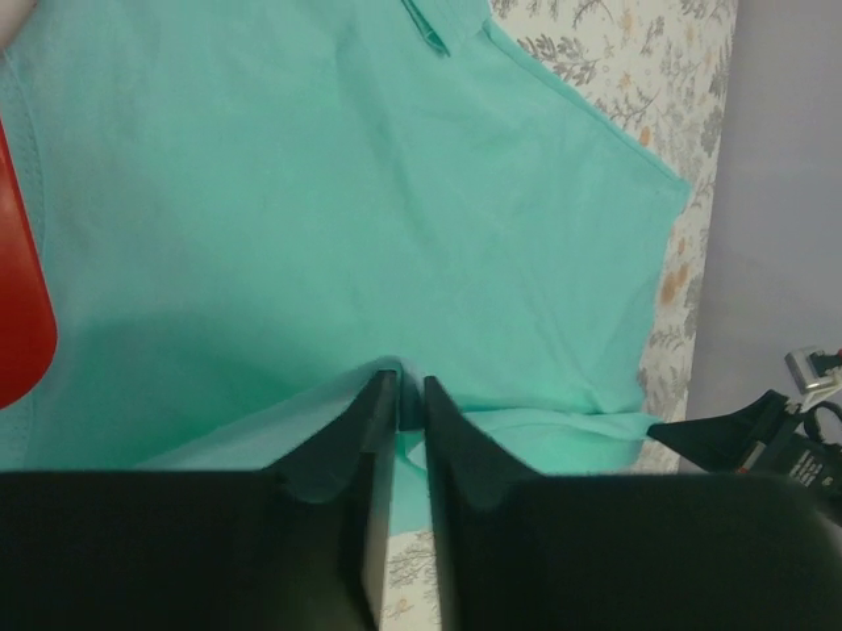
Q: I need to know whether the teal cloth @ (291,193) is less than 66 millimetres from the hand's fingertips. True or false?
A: False.
